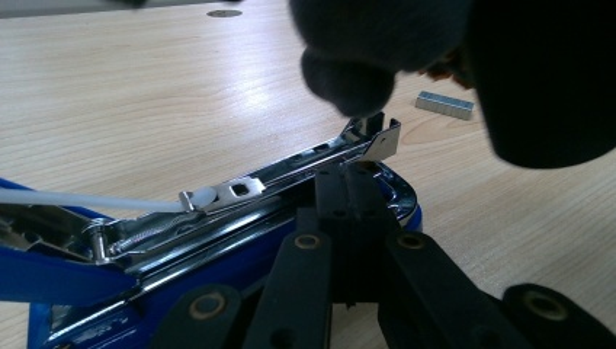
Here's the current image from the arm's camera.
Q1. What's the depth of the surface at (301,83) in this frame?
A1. 25.0cm from the camera.

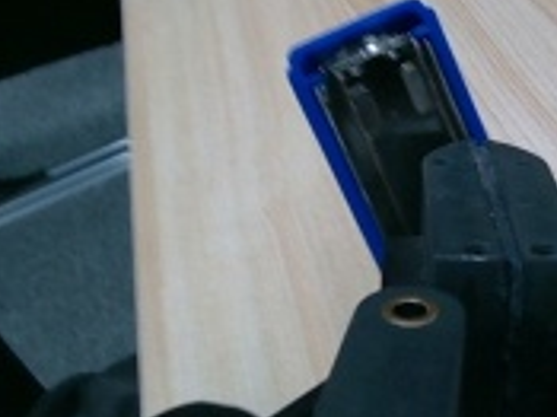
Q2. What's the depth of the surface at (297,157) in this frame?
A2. 26.9cm from the camera.

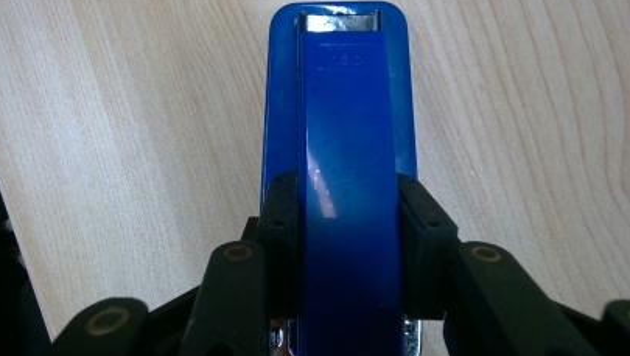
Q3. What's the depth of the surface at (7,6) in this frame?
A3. 13.3cm from the camera.

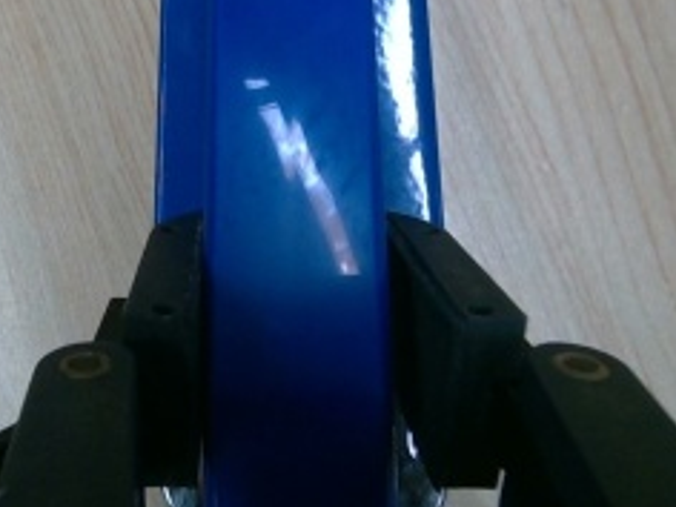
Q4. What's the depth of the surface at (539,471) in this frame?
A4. 6.6cm from the camera.

